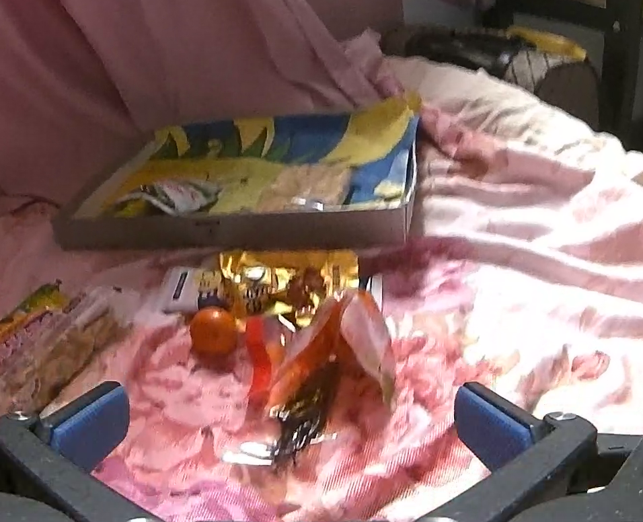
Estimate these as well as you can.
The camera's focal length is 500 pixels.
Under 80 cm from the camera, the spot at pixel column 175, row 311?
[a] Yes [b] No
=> a
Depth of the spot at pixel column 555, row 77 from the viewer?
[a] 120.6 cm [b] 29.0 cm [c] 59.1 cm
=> c
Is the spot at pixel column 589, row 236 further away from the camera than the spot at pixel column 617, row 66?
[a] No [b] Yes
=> a
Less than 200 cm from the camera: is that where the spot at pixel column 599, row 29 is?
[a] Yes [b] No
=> a
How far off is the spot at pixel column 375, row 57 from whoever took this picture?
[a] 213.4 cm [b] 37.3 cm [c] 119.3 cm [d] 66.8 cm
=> d
